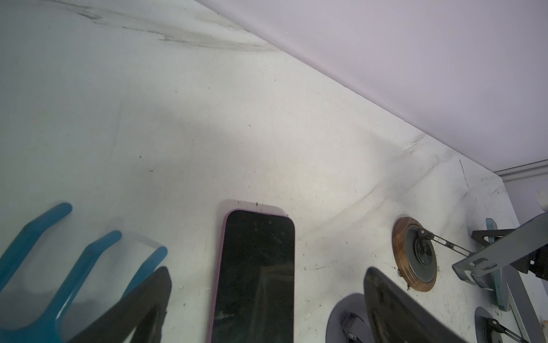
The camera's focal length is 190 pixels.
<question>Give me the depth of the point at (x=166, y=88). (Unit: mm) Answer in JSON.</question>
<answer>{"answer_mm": 186}</answer>
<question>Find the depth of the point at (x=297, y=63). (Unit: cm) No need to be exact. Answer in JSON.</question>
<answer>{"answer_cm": 29}</answer>
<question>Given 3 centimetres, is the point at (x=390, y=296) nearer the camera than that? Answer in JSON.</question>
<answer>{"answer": false}</answer>
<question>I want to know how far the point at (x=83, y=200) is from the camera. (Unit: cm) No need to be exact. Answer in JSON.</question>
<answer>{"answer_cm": 13}</answer>
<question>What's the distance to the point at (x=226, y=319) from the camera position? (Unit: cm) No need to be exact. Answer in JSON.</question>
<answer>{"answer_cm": 14}</answer>
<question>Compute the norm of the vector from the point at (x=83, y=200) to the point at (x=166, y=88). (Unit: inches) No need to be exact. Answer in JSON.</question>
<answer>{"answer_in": 4}</answer>
